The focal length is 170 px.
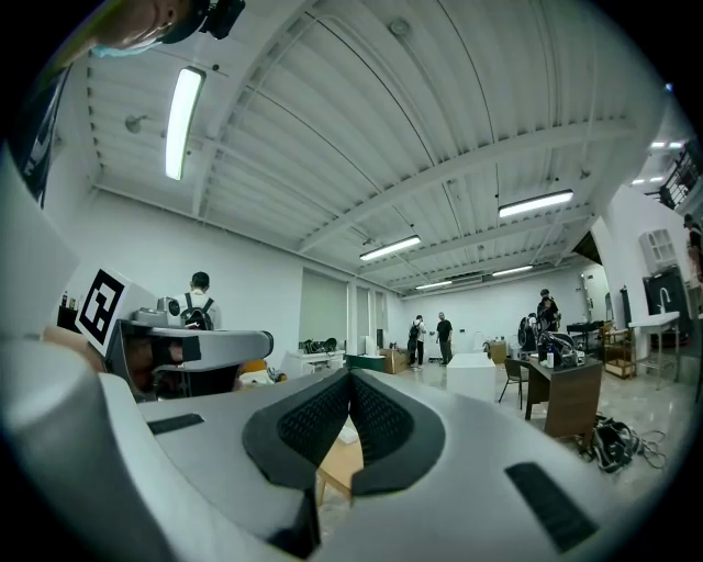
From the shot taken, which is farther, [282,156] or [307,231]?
[307,231]

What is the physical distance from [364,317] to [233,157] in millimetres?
4609

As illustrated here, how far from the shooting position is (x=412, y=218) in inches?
97.67

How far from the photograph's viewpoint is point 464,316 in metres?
4.686

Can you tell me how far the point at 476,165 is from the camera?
1.216 meters

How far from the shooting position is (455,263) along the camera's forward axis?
418.2cm

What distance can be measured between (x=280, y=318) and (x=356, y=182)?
2501 millimetres

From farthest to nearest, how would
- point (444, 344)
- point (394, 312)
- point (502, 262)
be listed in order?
1. point (394, 312)
2. point (444, 344)
3. point (502, 262)

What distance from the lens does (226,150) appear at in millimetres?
1145

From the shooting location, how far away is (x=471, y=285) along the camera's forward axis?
446.2cm

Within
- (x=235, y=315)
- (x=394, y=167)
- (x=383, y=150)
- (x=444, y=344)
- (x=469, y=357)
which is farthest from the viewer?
(x=444, y=344)

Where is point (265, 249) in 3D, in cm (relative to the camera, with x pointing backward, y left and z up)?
(-282.9, 159.9, 66.9)

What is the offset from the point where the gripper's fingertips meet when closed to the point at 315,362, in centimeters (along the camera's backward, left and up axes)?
(-279.5, 66.1, -139.5)

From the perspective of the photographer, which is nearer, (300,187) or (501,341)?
(300,187)

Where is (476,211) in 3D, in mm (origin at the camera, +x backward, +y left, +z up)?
(-2145, -1996, 1194)

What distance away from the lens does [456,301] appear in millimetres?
4929

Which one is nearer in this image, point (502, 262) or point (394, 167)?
point (394, 167)

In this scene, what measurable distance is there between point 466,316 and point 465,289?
886 millimetres

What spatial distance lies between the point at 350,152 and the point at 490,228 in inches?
114.19

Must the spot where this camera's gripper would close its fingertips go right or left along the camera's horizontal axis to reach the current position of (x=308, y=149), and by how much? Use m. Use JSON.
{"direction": "left", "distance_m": 0.436}

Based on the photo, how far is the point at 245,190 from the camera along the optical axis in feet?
5.838

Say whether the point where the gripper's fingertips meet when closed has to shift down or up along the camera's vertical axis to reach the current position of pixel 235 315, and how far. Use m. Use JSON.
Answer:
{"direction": "down", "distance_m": 0.414}

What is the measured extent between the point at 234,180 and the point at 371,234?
2.294 meters

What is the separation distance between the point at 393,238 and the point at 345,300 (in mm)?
2123

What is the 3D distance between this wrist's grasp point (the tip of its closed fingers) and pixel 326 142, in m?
1.911

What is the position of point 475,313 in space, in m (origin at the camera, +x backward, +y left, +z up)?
(-4.492, -3.917, -0.879)

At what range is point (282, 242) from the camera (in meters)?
2.900
